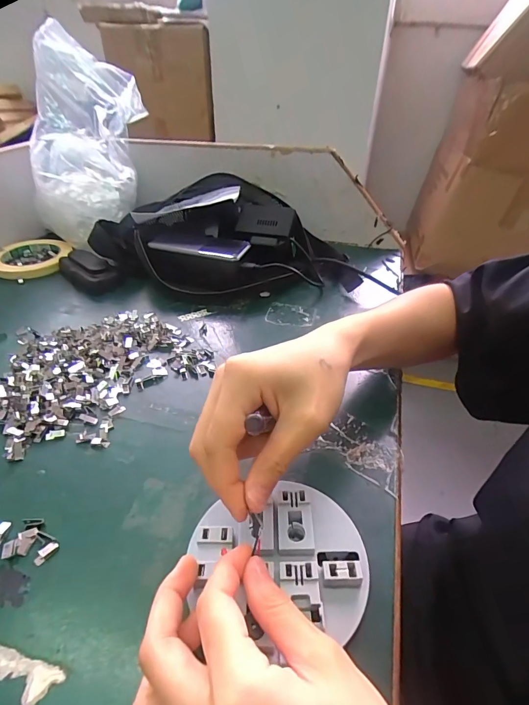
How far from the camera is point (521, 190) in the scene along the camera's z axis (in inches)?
45.39

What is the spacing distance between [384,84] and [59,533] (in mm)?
1876

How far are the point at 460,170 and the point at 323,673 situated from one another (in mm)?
1414

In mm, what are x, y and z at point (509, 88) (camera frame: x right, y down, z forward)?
(677, -730, 1056)

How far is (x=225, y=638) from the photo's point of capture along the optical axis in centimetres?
14.9

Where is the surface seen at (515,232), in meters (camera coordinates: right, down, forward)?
(0.808, -0.386, 1.229)

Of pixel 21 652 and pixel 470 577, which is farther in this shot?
pixel 470 577

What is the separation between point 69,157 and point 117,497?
1.735ft

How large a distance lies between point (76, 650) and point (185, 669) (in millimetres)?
84

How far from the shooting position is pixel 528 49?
105.1cm

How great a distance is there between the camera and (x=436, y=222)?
128.1cm

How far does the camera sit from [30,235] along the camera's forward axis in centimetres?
62.1

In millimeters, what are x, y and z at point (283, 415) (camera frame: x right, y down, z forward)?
(11, 35, 212)

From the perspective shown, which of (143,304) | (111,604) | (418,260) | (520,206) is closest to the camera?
(111,604)

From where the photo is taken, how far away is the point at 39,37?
1.602 feet

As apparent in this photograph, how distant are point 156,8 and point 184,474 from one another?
1.697 meters

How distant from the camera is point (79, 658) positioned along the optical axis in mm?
197

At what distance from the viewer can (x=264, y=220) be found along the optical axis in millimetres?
497

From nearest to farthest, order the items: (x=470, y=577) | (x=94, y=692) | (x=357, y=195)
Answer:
(x=94, y=692) → (x=470, y=577) → (x=357, y=195)

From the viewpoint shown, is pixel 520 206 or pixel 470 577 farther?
pixel 520 206

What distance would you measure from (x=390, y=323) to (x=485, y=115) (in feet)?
3.888

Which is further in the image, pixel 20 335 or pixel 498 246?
pixel 498 246

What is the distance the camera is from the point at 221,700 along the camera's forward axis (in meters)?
0.131
